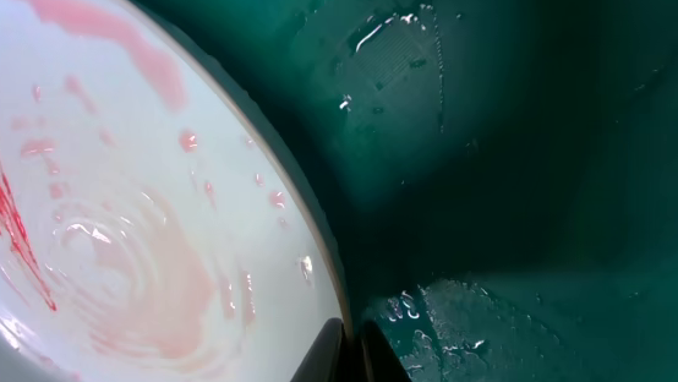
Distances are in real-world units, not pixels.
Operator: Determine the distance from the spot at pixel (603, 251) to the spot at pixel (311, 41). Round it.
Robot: 8 centimeters.
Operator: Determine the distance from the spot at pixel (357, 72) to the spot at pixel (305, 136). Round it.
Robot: 2 centimeters.
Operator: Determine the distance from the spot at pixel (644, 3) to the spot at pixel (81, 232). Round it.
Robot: 15 centimeters.
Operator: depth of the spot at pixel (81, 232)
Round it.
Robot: 12 centimeters.
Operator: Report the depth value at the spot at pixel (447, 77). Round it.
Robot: 8 centimeters.
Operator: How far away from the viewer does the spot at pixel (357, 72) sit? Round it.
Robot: 8 centimeters.
